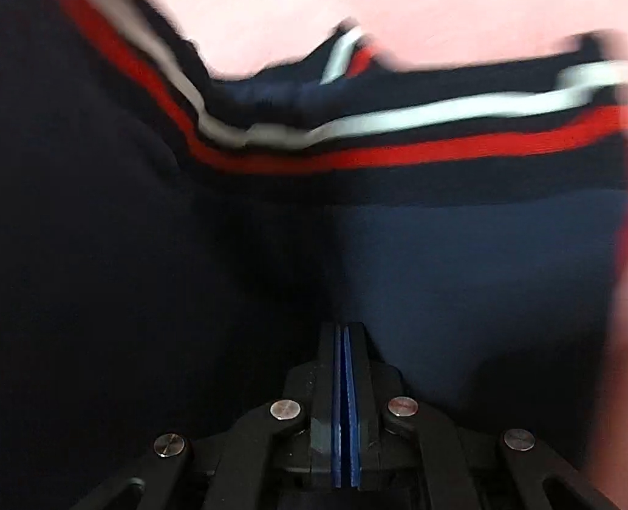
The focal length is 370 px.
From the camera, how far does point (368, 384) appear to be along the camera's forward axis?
90 millimetres

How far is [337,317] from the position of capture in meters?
0.13

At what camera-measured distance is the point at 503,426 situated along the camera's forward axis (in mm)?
95

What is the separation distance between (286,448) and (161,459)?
27mm

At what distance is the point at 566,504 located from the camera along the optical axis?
46 millimetres

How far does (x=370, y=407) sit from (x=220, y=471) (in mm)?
39

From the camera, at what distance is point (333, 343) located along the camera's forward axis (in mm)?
112

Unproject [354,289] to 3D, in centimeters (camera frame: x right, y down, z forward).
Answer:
(1.4, 1.2, 12.8)

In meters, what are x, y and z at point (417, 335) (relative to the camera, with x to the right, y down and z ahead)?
(0.032, 0.026, 0.113)

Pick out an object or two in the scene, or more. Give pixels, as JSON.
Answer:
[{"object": "striped hem", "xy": [383, 142]}]

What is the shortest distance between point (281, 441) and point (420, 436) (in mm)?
29

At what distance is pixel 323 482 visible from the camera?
0.07m

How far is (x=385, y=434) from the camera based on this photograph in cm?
7.6

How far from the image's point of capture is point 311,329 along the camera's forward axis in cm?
13.5

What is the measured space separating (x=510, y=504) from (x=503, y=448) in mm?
13
